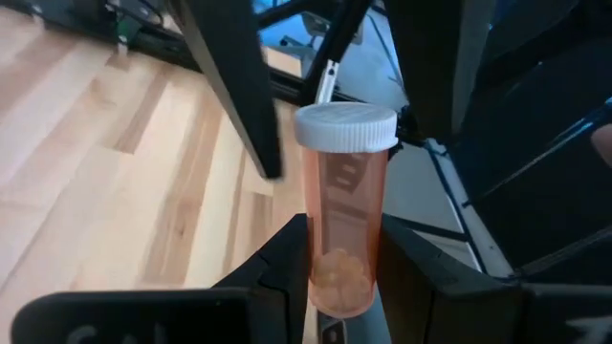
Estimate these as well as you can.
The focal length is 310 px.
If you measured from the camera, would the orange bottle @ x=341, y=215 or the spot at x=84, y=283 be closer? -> The orange bottle @ x=341, y=215.
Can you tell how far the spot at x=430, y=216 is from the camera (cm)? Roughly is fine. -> Around 195 centimetres.
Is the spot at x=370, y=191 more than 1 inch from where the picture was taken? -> Yes.
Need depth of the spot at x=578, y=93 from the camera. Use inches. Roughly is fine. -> Around 67 inches.
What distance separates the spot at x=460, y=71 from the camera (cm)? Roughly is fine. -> Around 8 centimetres.
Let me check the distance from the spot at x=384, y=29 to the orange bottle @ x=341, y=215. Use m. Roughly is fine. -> Around 4.62 metres.
